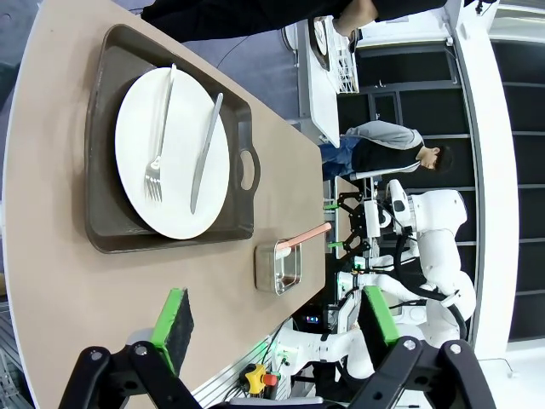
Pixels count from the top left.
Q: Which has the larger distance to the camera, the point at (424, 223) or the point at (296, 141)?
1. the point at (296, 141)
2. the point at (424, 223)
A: 1
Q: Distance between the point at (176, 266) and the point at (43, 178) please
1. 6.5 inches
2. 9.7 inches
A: 2
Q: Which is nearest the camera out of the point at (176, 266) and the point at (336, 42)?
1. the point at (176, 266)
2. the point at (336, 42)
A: 1
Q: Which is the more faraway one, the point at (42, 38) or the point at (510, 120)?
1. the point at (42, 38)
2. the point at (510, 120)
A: 2
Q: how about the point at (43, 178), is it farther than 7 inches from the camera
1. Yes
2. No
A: 1
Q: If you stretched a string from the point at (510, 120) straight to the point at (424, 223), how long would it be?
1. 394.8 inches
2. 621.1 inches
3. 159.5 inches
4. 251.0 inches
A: 3
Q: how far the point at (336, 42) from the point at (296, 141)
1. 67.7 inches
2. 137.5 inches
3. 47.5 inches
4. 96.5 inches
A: 3
